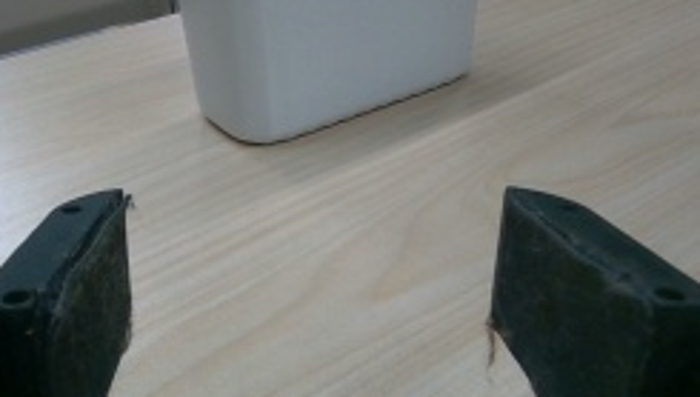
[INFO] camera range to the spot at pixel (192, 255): 21.4cm
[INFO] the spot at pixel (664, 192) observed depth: 24.4cm
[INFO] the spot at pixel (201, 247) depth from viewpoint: 21.7cm
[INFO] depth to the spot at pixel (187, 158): 27.3cm
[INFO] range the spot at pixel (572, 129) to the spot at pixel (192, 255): 17.6cm
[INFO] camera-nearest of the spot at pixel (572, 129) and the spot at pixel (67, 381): the spot at pixel (67, 381)
